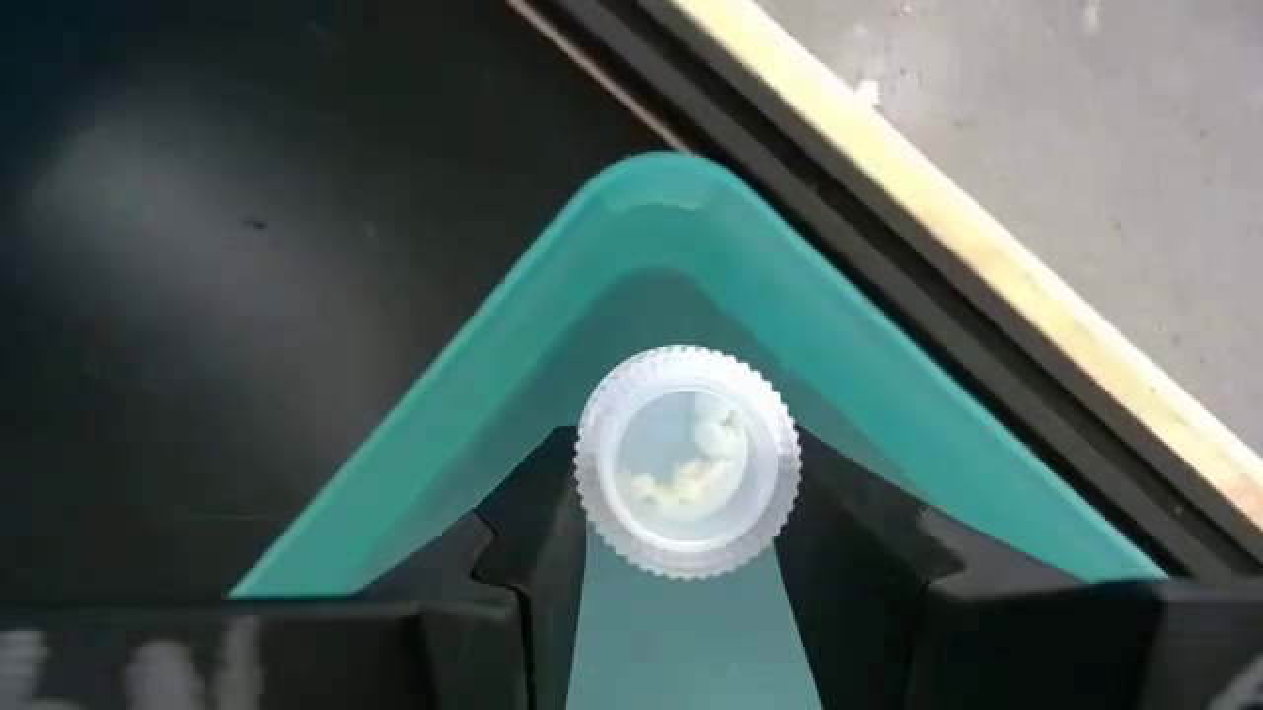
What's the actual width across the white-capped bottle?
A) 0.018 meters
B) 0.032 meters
B)
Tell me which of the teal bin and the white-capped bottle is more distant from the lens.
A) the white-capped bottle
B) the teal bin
B)
